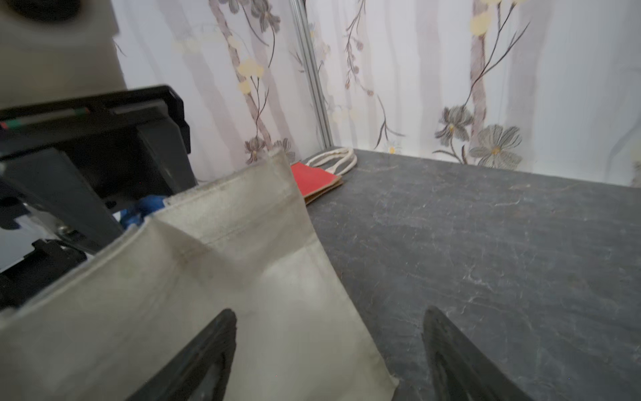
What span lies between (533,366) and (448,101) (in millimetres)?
512

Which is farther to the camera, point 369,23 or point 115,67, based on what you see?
point 369,23

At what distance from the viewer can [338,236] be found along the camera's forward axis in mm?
436

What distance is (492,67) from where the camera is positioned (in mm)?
463

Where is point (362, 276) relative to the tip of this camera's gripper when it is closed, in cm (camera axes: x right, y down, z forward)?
(5.5, 6.4, 24.7)

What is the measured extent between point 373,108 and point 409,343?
2.096 feet

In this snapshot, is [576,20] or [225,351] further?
[576,20]

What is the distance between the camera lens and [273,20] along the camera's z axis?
749 millimetres

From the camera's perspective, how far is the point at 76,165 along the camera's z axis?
0.107 m

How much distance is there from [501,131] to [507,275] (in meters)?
0.340

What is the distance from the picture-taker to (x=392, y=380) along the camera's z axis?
0.724 ft

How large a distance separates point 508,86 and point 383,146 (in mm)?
350

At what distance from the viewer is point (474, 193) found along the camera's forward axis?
0.443 m

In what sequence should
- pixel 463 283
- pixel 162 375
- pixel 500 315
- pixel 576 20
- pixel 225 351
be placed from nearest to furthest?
pixel 162 375, pixel 225 351, pixel 500 315, pixel 463 283, pixel 576 20

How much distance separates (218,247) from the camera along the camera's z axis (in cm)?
11.6

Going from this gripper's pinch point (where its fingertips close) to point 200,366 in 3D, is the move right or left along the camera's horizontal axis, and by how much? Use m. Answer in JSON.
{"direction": "left", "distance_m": 0.041}

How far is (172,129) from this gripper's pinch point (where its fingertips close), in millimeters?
127

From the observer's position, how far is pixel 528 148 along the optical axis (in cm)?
46.6

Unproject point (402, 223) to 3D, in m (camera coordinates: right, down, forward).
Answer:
(0.143, 0.050, 0.423)

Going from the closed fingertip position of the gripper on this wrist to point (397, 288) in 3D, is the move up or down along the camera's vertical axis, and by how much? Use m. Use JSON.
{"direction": "down", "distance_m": 0.069}

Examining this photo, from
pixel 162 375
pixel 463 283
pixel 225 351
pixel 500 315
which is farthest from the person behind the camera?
pixel 463 283

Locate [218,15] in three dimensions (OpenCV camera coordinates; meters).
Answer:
(-0.314, -0.488, 0.656)

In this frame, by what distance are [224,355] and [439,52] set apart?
2.141 ft

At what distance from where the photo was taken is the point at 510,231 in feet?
1.138

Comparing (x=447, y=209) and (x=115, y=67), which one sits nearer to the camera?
(x=115, y=67)

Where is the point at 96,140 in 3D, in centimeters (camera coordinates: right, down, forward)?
(-11.0, -2.4, 10.8)

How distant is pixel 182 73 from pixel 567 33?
84.6cm
